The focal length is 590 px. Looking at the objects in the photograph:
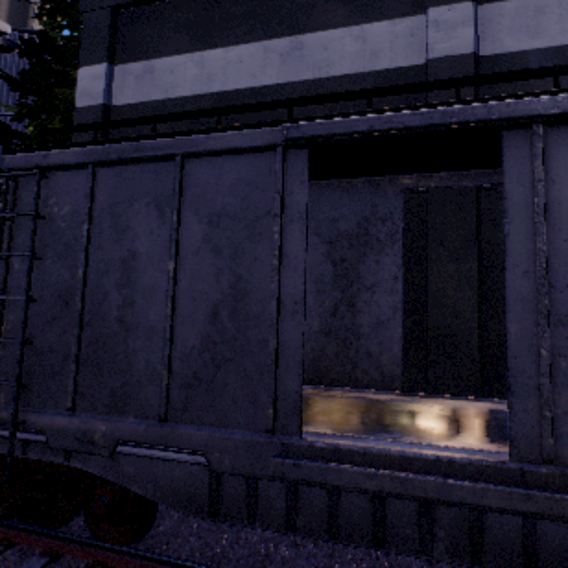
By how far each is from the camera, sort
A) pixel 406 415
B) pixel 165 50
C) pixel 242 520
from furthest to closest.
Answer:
pixel 165 50 → pixel 406 415 → pixel 242 520

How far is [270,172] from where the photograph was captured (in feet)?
20.7

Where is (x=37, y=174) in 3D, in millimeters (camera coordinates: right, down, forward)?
(-3000, -1424, 7857)

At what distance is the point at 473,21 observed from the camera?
9.93 metres

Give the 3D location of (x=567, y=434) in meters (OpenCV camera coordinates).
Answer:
(2.34, 1.24, 4.79)

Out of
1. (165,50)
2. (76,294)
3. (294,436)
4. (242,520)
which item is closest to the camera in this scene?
(294,436)

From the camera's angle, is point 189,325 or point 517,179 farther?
point 189,325

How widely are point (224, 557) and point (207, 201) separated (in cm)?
424

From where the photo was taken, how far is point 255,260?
639 cm

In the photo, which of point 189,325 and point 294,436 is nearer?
point 294,436

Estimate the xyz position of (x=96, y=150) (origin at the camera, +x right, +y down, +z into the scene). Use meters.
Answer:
(-2.24, -1.67, 7.53)

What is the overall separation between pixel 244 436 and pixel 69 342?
8.68 feet

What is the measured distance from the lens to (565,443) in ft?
15.7

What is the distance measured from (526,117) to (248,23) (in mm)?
9586

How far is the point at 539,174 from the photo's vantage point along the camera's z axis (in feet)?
15.8

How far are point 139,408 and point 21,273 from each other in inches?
98.9

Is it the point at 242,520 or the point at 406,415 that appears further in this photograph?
the point at 406,415

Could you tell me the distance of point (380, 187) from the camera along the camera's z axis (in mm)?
8756

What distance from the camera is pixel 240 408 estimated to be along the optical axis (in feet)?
21.1

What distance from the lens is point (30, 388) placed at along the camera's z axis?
800cm

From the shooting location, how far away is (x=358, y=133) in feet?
18.4

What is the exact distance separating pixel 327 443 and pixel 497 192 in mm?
6069

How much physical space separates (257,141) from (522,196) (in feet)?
9.45
